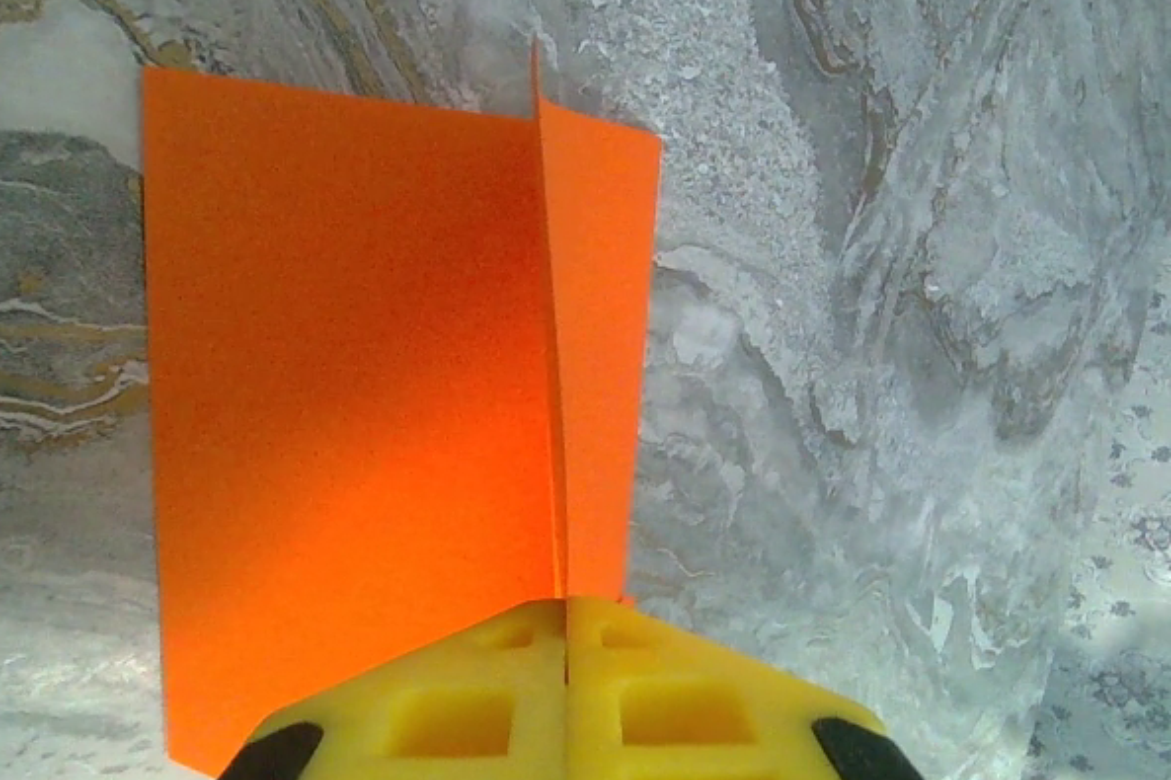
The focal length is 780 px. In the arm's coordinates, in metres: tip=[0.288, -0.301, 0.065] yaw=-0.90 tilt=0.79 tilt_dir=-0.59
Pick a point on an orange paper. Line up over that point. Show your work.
Orange paper: at (401, 289)
Spot straight below the gripper: (366, 521)
Error right in the picture ≈ 0.008 m
Error up in the picture ≈ 0.037 m
Picture right, in the arm's axes = (cos(yaw), sin(yaw)) = (cos(-0.90), sin(-0.90)) = (0.622, -0.783)
Picture up, in the arm's axes = (-sin(yaw), cos(yaw)) = (0.783, 0.622)
Move = error right * picture right + error up * picture up = 0.008 * (0.622, -0.783) + 0.037 * (0.783, 0.622) = (0.034, 0.017) m
Target = tip + move = (0.288, -0.301) + (0.034, 0.017) = (0.322, -0.284) m
Length of the move = sqrt(0.034^2 + 0.017^2) = 0.038 m
Lined up to begin with (within 0.02 m)? 0.038 >= 0.02, so no
